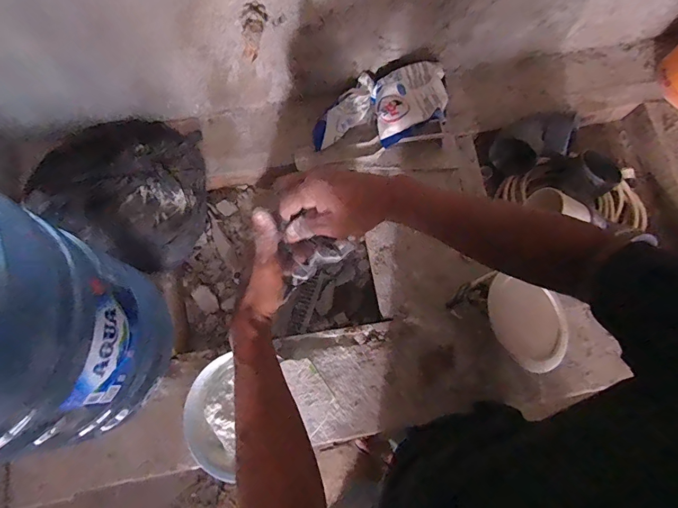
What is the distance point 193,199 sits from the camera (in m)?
0.672

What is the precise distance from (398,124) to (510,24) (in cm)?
25.8

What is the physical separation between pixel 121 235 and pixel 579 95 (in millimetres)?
855

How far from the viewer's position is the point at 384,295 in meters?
0.645

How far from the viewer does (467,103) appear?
0.716 meters

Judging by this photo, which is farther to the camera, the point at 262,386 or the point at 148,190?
the point at 148,190

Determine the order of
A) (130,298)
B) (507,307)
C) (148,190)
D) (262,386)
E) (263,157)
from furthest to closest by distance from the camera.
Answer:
1. (263,157)
2. (148,190)
3. (507,307)
4. (130,298)
5. (262,386)

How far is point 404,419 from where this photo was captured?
582 millimetres

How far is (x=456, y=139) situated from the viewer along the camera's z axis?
0.713 m

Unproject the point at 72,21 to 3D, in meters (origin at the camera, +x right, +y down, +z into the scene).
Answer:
(-0.349, -0.304, 0.515)

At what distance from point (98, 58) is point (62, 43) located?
0.151 feet

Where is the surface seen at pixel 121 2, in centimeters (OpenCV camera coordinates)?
(-27.6, -31.9, 49.9)

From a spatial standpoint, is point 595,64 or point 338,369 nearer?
point 338,369

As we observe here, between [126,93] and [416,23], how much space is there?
1.595 feet

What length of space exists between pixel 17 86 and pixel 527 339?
2.777ft

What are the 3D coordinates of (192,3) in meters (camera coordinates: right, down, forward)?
(-0.194, -0.332, 0.522)

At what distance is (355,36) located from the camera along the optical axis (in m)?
0.621

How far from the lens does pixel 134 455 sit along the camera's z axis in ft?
1.892

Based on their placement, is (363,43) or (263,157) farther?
(263,157)

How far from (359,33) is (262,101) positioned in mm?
209

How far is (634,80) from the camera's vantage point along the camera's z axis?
0.758 meters

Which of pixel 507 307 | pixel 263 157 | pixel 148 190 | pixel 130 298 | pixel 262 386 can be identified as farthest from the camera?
pixel 263 157

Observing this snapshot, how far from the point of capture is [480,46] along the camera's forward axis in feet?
2.253
